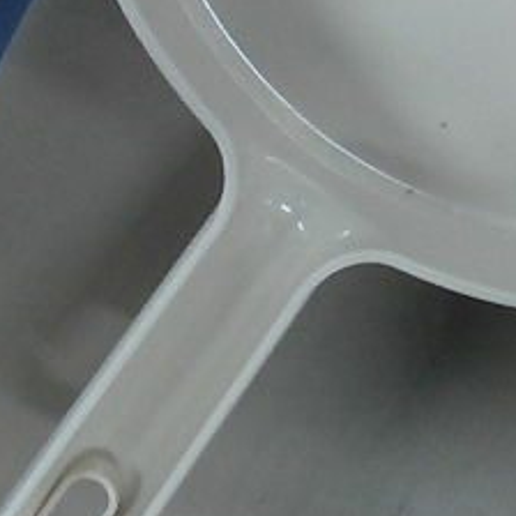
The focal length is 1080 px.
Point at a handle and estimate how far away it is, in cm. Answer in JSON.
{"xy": [180, 367], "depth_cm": 25.2}
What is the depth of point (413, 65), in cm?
30.4
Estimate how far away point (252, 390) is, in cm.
32.9
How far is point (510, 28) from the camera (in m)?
0.302
